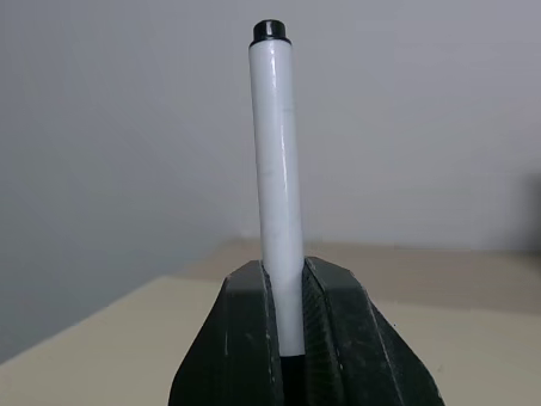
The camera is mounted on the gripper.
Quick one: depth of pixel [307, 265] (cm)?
Pixel [307, 265] sits about 9 cm away.

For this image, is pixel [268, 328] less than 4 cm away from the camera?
nope

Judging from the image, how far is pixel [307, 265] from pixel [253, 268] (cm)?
Roughly 1 cm.

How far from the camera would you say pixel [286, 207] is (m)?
About 0.09 m.

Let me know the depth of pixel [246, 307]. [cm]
That's 7 cm.

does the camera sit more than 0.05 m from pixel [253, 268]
yep

